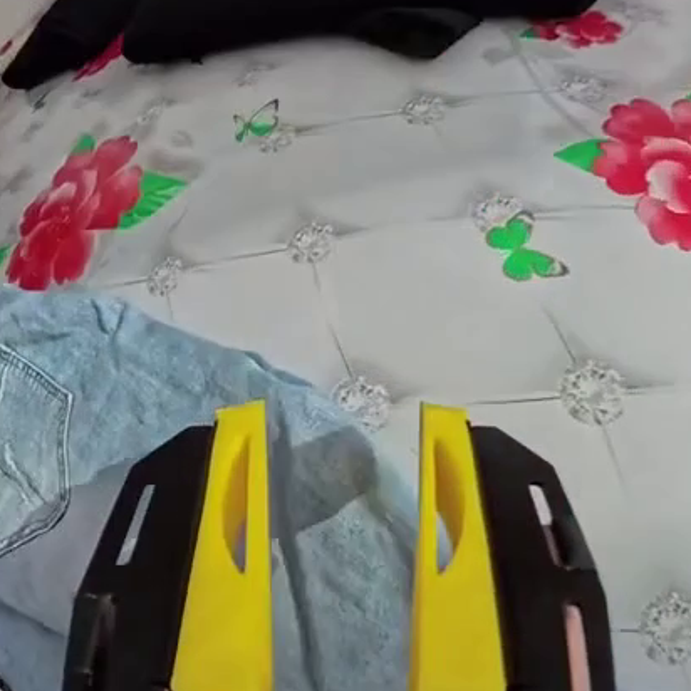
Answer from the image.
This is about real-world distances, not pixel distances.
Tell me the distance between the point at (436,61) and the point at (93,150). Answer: It comes to 462 millimeters.
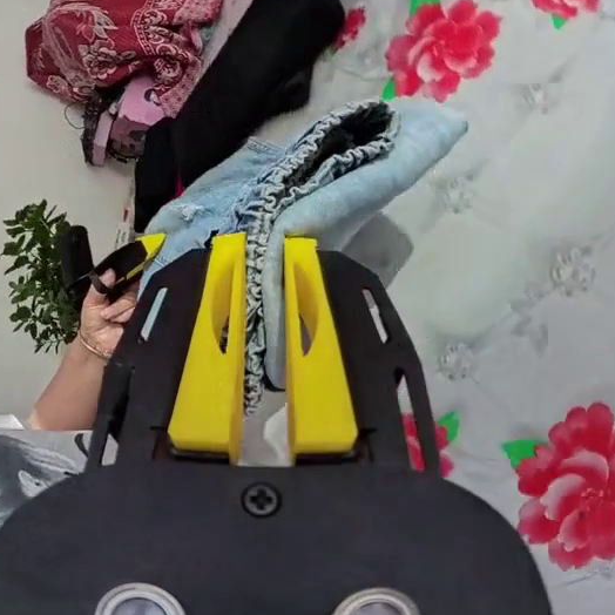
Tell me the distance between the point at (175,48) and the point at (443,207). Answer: It comes to 1169 millimeters.
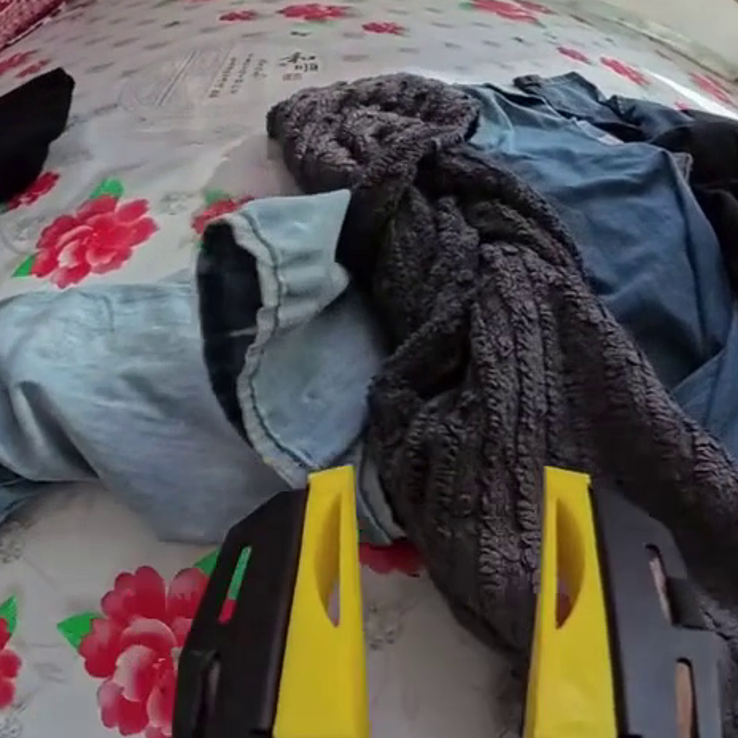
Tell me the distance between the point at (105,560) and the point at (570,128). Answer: It comes to 890 millimeters.
